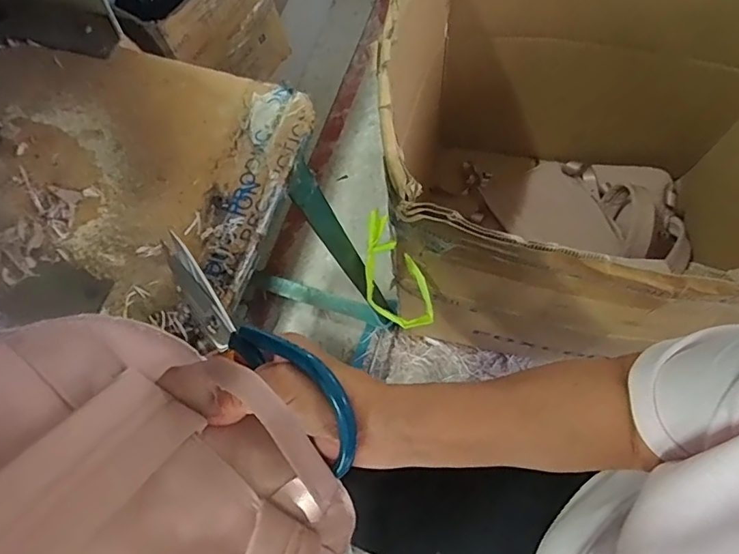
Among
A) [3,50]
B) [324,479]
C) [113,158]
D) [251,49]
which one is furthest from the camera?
[251,49]

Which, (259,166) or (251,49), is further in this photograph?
(251,49)

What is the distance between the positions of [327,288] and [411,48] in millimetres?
567

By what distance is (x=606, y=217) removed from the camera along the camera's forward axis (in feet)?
3.484

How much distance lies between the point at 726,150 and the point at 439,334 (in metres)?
0.725

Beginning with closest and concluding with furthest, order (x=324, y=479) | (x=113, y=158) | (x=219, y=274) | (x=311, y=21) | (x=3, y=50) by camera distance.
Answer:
(x=324, y=479), (x=219, y=274), (x=113, y=158), (x=3, y=50), (x=311, y=21)

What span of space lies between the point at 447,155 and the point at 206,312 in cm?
96.8

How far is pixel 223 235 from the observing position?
1.230 ft

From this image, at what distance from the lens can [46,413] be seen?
0.843 ft

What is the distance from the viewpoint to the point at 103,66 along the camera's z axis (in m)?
0.441

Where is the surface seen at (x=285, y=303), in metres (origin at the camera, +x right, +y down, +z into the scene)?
(-0.187, 0.061, 1.141)

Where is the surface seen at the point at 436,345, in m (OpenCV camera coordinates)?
(0.147, 0.149, 1.084)

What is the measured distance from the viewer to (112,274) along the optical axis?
37.4 centimetres

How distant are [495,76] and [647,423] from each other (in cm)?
83.9

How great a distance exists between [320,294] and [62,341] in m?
0.811

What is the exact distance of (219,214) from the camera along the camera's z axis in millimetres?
381

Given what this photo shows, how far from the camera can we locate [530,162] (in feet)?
3.781

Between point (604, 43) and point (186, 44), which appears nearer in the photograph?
point (186, 44)

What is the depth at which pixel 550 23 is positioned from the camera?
1.137m

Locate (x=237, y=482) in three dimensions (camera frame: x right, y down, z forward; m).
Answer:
(-0.073, 0.114, 0.282)

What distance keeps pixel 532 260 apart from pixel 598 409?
24.5 centimetres

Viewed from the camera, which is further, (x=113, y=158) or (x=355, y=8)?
(x=355, y=8)

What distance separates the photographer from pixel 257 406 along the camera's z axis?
25.2cm
